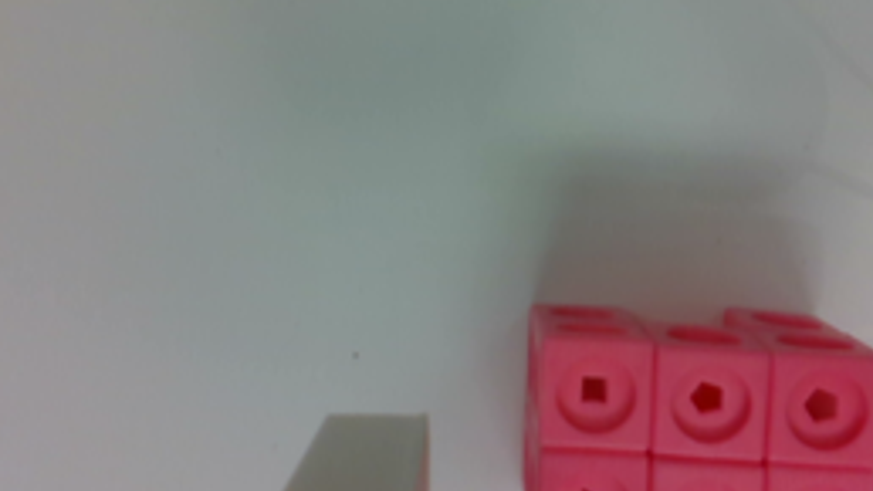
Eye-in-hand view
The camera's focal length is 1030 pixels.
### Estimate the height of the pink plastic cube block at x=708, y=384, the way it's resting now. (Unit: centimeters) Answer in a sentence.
The pink plastic cube block at x=708, y=384 rises 3.8 centimetres from the tabletop.

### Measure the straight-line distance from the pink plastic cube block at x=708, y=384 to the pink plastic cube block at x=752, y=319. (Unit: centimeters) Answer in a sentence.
distance from the pink plastic cube block at x=708, y=384 to the pink plastic cube block at x=752, y=319 is roughly 2.8 centimetres

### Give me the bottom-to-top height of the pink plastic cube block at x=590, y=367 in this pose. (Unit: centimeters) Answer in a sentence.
The pink plastic cube block at x=590, y=367 stands 3.8 centimetres high.

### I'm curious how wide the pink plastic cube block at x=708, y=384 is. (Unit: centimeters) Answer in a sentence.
A grasp on the pink plastic cube block at x=708, y=384 requires a jaw opening of about 1.9 centimetres.

